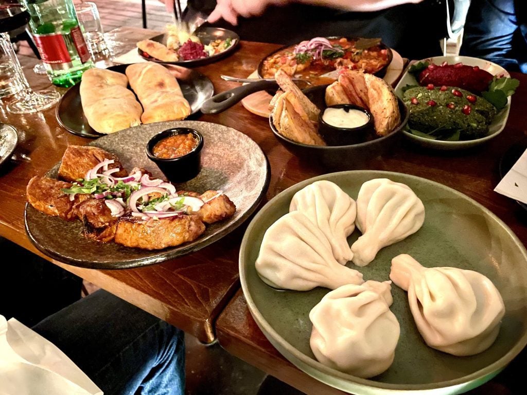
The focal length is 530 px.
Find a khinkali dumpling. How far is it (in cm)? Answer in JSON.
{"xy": [450, 305], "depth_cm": 40.6}
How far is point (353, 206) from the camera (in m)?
0.50
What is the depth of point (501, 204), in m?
0.55
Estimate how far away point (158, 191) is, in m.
0.57
